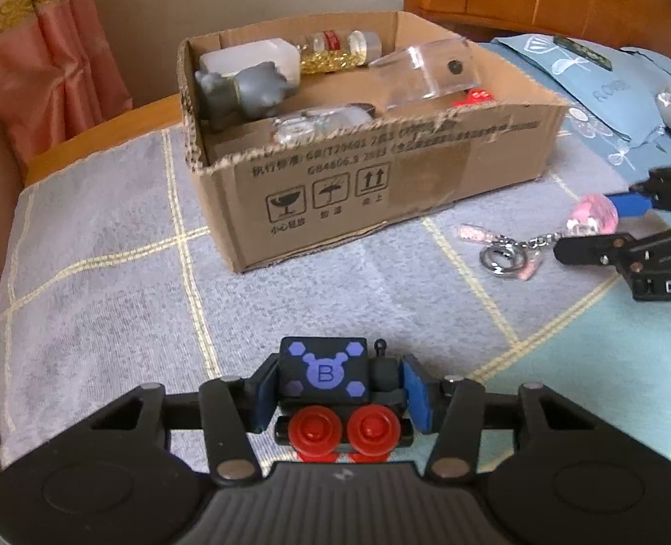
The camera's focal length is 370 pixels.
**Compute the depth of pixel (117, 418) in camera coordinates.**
Around 7.5 cm.

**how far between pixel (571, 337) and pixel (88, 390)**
Around 27.9 cm.

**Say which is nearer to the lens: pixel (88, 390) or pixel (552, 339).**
Pixel (88, 390).

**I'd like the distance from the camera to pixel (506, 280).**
Around 20.8 cm.

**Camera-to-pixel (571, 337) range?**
Around 18.4 cm.

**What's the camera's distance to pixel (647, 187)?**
Around 17.0 cm.

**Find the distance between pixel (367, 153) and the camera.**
Around 17.2 cm.

